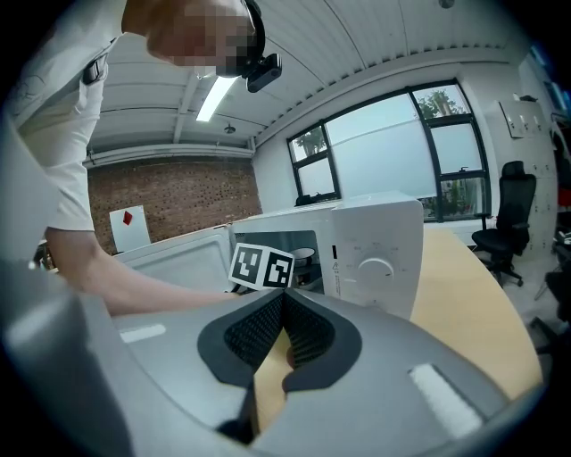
Input: Point (295, 112) — depth? In feet, please. Round it.
Output: 7
Input: what's the real distance point (357, 295) to point (227, 129)
In feet, please. Round it.
Output: 9
Input: please estimate depth for point (287, 199)
In feet, please. Round it.
Output: 10
